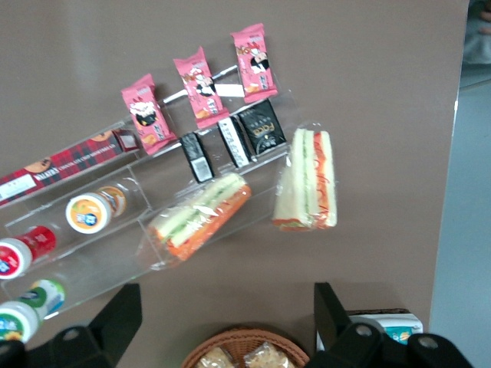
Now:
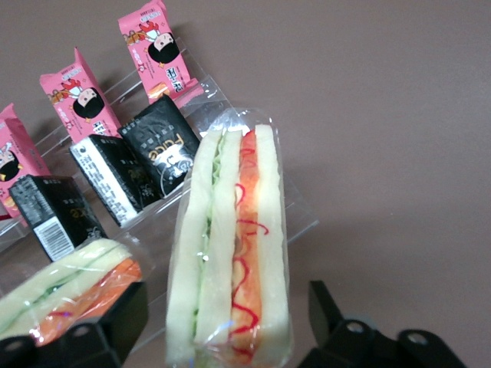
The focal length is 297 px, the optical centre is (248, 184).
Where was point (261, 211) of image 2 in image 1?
[326, 173]
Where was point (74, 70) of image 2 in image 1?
[201, 64]
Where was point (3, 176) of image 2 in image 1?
[145, 123]
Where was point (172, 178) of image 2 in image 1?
[264, 146]
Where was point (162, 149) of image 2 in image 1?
[261, 129]
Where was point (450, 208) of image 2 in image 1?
[401, 188]
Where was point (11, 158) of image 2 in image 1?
[152, 112]
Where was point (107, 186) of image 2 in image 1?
[235, 146]
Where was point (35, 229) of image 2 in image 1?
[191, 161]
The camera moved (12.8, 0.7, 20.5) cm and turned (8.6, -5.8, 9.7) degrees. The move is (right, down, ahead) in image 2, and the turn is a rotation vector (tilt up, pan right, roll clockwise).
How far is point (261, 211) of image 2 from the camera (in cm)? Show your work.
Match in image 1: (326, 173)
Lens distortion: small
Corrected for the turn = (326, 173) rotated by (-8.6, 5.8, -9.7) degrees = (360, 202)
Disparity in x = 360 - 261 = 99 px
Pixels from centre = 360 - 248 = 112 px
Depth = (focal length · move right - pixels from centre · move ahead) / disparity = (297 · 12.8 - 112 · 20.5) / 99 = (3801.6 - 2296) / 99 = 1505.6 / 99 = 15.2 cm
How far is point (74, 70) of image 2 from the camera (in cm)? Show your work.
Match in image 1: (201, 64)
Lens distortion: small
Corrected for the turn = (201, 64) rotated by (-8.6, 5.8, -9.7) degrees = (218, 121)
Disparity in x = 218 - 74 = 144 px
Pixels from centre = 218 - 248 = -30 px
Depth = (focal length · move right - pixels from centre · move ahead) / disparity = (297 · 12.8 - (-30) · 20.5) / 144 = (3801.6 - (-615)) / 144 = 4416.6 / 144 = 30.7 cm
